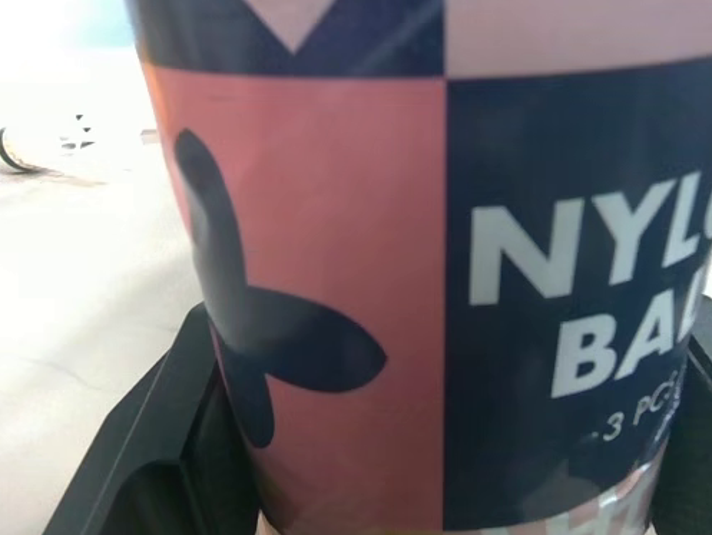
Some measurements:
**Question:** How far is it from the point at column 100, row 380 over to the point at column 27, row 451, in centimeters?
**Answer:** Roughly 2.5cm.

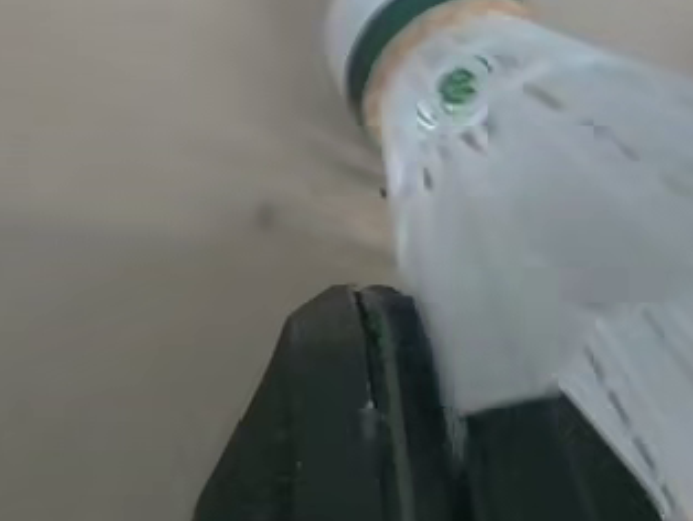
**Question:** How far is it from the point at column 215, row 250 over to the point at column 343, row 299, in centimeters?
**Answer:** Roughly 2.1cm.

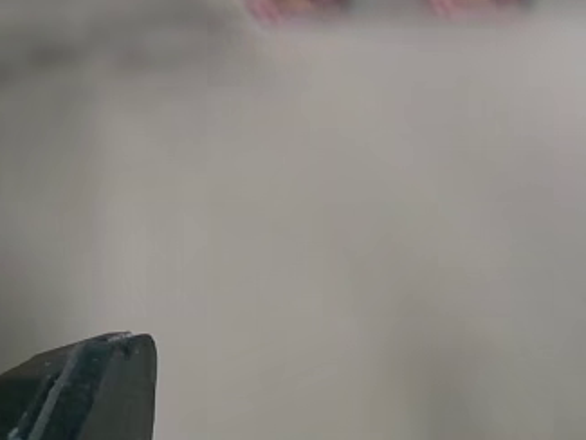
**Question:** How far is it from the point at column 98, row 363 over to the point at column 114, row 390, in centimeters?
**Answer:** Roughly 0.4cm.

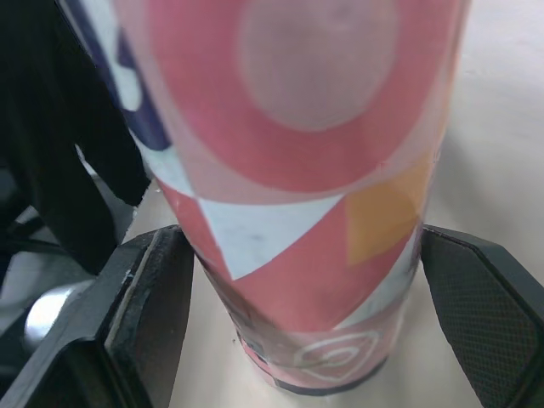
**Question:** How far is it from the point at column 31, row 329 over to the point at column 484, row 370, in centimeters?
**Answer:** Roughly 35.3cm.

